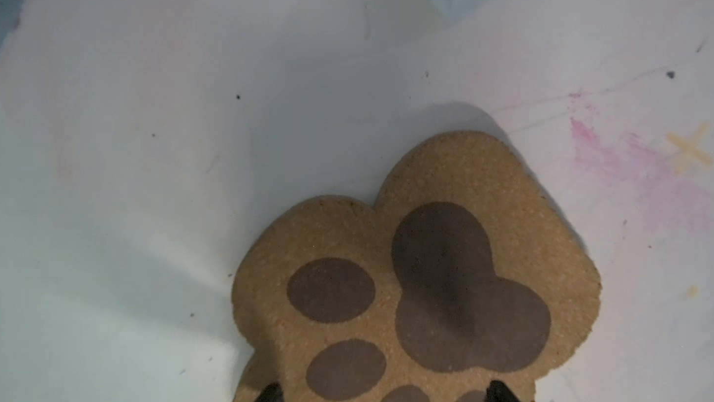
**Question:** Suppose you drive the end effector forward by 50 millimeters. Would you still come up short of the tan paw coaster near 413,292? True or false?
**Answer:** False

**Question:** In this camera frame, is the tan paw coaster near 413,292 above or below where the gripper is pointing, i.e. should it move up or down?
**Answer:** Up, in the image.

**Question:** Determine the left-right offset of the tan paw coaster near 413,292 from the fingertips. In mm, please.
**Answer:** Estimate: 9 millimeters to the right.

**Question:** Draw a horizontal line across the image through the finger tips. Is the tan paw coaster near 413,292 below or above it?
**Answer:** In the image, the tan paw coaster near 413,292 is above the finger tips.

